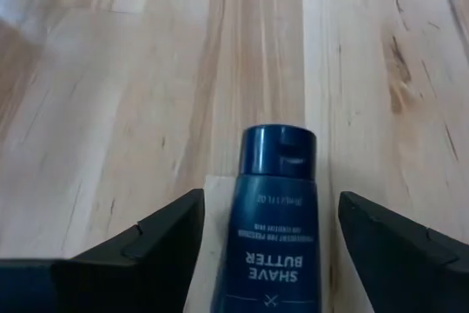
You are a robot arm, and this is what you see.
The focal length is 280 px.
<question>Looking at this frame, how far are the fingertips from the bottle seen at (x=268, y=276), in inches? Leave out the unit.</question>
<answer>1.1</answer>
